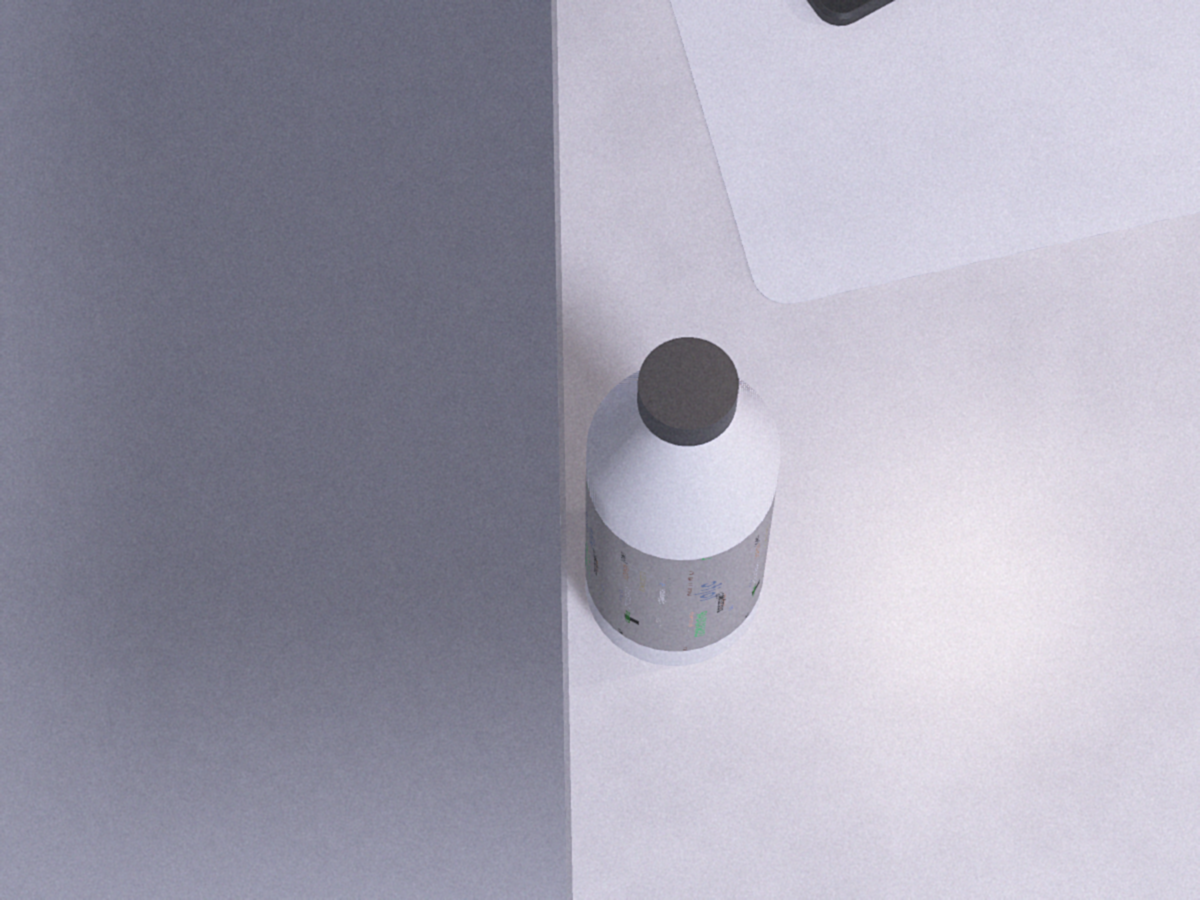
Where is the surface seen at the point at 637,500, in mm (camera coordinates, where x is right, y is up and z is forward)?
(11, -15, 1053)

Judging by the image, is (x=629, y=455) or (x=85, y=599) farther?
(x=85, y=599)

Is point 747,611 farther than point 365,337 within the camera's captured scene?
No

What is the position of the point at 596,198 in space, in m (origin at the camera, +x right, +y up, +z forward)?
(-0.001, 0.090, 1.235)

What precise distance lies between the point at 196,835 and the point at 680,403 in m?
1.018

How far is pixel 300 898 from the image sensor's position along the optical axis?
1.964m

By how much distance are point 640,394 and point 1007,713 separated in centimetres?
21.5

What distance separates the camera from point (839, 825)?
45.10 inches

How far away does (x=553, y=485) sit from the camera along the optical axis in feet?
6.767

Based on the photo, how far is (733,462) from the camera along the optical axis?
104.6 centimetres

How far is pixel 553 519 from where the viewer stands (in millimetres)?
2054

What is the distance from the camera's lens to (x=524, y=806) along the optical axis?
1.986 meters

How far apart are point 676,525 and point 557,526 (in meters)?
0.999

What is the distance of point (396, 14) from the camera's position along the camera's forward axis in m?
2.186

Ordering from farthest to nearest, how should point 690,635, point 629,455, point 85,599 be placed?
point 85,599 > point 690,635 > point 629,455

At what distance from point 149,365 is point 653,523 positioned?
107.7 centimetres

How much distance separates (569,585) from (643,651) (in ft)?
0.124

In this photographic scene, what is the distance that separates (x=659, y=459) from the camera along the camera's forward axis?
3.412ft

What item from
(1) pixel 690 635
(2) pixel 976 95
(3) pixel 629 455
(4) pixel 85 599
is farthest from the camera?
(4) pixel 85 599

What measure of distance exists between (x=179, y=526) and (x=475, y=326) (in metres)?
0.217

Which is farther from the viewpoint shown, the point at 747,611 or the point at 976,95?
the point at 976,95

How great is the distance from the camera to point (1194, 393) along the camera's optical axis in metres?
1.207

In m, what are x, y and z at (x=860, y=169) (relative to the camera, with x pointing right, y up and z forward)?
(0.093, 0.100, 1.239)
